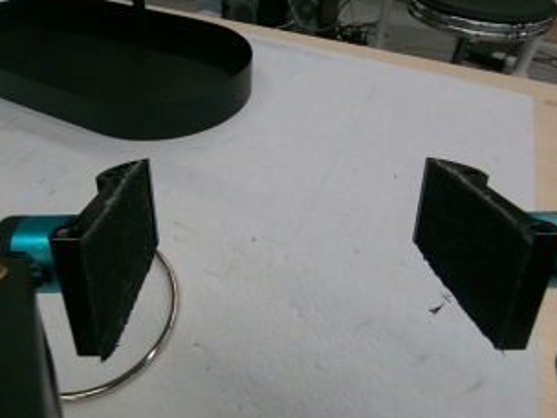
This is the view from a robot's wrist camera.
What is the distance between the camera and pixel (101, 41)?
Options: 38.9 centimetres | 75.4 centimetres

38.9 centimetres

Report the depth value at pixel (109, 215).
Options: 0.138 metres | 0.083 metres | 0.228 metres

0.083 metres

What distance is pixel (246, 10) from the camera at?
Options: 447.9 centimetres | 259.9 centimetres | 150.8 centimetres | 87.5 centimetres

150.8 centimetres

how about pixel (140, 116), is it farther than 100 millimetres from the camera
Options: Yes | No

Yes

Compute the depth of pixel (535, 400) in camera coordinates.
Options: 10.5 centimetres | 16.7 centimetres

16.7 centimetres

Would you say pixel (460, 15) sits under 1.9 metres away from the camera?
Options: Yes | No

Yes

